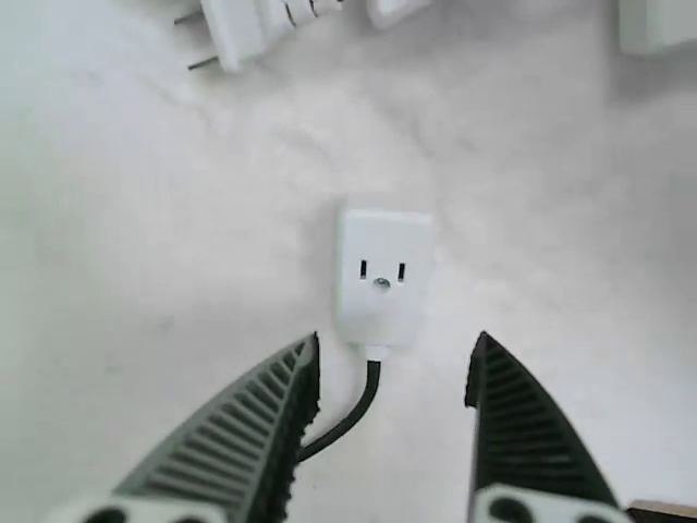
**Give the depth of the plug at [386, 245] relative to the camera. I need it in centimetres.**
15.9 centimetres.

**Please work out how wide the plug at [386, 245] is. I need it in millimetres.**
30 millimetres

